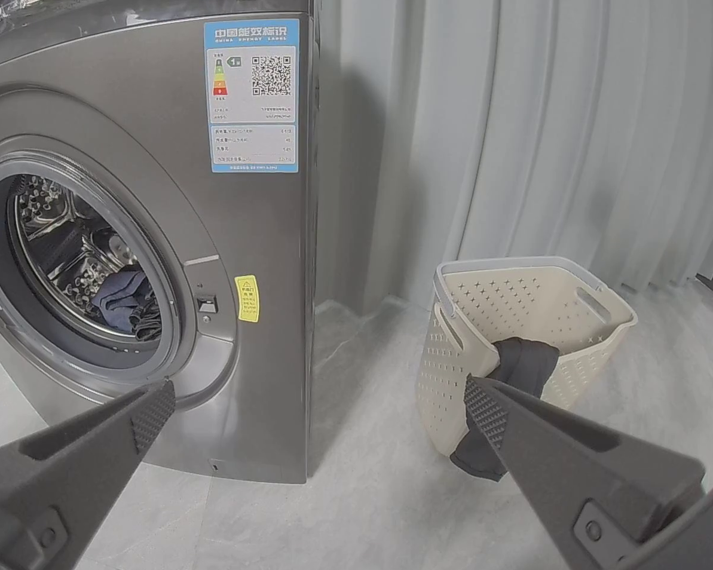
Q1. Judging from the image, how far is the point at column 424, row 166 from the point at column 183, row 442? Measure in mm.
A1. 833 mm

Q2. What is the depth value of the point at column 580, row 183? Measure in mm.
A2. 895 mm

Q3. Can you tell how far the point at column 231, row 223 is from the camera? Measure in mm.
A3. 235 mm

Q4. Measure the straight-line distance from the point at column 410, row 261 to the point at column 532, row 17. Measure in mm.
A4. 769 mm

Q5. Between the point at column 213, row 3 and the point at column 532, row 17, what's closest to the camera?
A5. the point at column 213, row 3

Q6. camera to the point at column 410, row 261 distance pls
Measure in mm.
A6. 975 mm

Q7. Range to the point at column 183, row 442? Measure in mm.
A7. 447 mm

